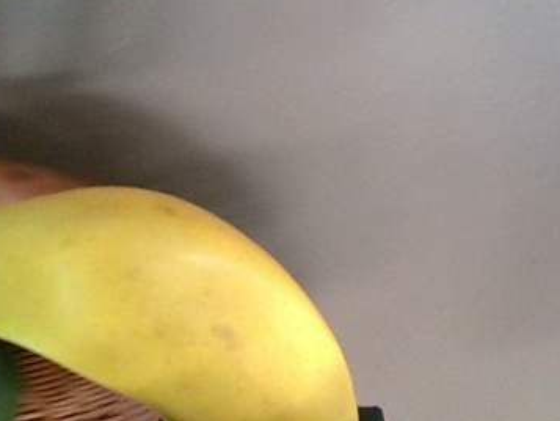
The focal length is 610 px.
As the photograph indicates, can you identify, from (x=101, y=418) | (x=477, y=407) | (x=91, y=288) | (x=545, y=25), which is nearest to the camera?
(x=91, y=288)

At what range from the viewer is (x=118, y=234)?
0.107 meters

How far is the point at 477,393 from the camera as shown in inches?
13.73

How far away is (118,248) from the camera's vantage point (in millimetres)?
105

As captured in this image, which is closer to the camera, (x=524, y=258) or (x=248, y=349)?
(x=248, y=349)

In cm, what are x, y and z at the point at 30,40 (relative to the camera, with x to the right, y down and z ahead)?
(-10.1, -6.9, 25.3)

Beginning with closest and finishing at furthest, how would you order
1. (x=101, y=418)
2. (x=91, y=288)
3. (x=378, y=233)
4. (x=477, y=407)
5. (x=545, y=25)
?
(x=91, y=288) < (x=545, y=25) < (x=378, y=233) < (x=101, y=418) < (x=477, y=407)

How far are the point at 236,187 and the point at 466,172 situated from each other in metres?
0.106

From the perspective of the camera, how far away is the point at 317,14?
0.239 meters

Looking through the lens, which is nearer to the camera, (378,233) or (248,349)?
(248,349)

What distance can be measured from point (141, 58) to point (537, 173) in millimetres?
180

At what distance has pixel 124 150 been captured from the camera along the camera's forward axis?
0.911 ft

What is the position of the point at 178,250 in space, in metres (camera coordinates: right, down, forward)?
(-0.018, 0.007, 0.108)

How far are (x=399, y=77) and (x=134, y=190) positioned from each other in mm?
162

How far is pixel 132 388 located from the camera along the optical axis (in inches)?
4.34

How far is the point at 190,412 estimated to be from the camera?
113 millimetres

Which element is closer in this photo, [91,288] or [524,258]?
[91,288]

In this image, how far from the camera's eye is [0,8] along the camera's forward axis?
0.247 m

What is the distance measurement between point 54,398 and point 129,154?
0.494ft

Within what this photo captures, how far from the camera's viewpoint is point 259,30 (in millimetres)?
245

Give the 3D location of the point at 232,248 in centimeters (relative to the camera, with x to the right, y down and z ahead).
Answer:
(-0.9, 0.7, 11.4)

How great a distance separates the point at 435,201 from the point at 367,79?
0.226ft
